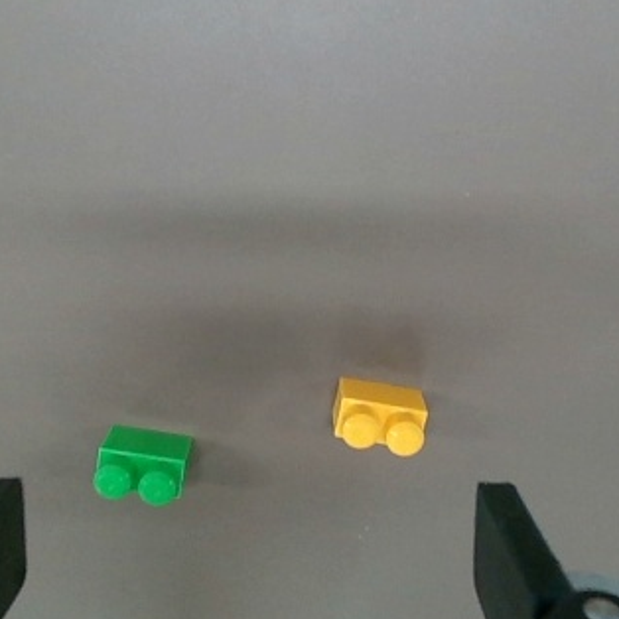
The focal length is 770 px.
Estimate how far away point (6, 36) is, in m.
0.525
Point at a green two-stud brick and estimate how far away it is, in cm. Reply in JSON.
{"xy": [140, 458], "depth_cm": 54.7}
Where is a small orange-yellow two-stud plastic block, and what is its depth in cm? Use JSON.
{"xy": [371, 412], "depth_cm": 54.3}
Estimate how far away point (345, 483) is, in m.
0.591
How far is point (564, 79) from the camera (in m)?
0.532
